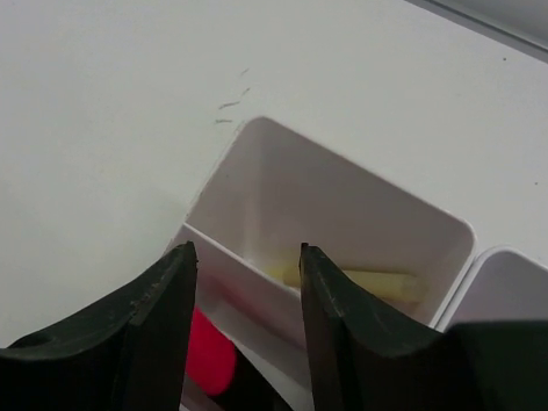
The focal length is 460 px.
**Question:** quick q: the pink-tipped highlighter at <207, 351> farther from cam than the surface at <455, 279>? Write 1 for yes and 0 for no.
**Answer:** 1

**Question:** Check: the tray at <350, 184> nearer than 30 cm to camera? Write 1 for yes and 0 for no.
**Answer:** 1

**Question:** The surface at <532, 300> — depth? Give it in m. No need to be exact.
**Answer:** approx. 0.16 m

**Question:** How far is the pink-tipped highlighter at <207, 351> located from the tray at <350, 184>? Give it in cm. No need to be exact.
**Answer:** approx. 9 cm

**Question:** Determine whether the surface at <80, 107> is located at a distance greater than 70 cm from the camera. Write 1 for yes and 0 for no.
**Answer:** 0

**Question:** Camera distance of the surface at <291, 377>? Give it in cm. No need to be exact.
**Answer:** approx. 25 cm

